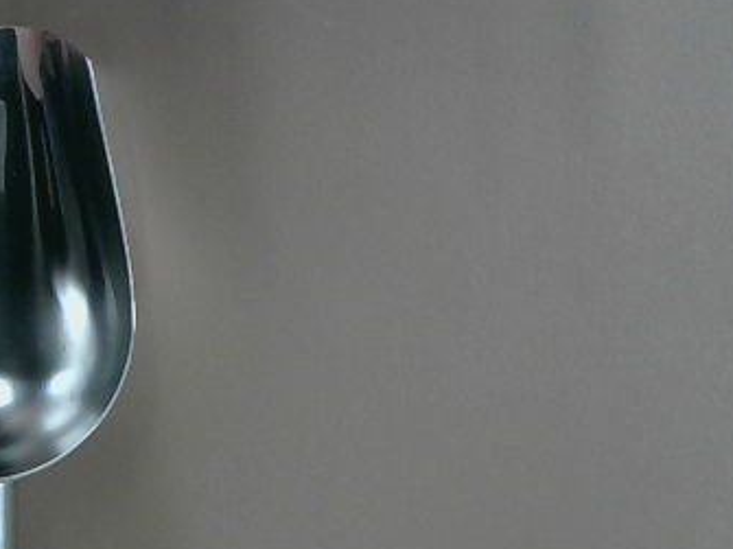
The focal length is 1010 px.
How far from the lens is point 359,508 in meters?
0.37

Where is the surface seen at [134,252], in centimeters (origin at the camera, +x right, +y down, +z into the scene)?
(-8.1, -0.8, 35.1)

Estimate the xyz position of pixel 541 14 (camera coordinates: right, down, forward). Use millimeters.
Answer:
(60, -90, 355)

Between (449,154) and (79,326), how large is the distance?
0.14 metres

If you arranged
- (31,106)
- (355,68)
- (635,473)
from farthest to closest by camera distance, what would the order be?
(635,473)
(355,68)
(31,106)

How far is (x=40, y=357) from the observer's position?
0.33 m

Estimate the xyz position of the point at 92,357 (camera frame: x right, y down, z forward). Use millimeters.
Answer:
(-91, 28, 330)

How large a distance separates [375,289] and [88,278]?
100 millimetres

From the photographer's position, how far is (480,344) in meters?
0.37

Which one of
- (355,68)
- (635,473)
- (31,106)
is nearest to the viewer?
(31,106)

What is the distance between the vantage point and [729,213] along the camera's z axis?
1.213 feet

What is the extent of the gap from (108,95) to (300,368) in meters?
0.12

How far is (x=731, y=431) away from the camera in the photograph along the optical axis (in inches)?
14.91

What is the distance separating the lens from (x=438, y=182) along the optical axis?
0.36 m

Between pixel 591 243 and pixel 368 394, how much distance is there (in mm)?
96

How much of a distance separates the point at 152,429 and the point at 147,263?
60 mm

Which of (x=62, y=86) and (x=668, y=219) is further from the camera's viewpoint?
(x=668, y=219)

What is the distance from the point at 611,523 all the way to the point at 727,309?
0.293 feet

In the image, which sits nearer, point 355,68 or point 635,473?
point 355,68

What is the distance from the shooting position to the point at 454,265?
362 mm

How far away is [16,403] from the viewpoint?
12.93 inches

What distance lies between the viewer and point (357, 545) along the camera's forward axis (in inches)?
14.57

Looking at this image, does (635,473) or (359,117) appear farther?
(635,473)
